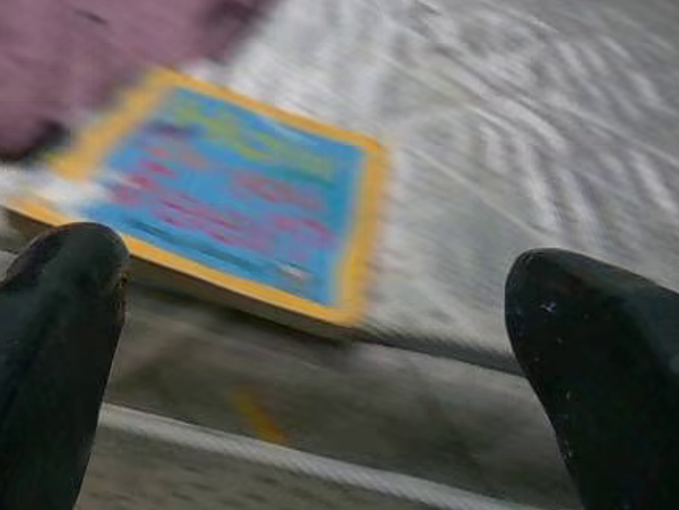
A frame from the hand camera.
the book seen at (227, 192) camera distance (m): 0.329
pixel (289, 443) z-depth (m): 0.298
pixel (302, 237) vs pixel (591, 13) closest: pixel (302, 237)
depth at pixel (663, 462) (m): 0.070
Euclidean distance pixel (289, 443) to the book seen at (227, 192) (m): 0.126
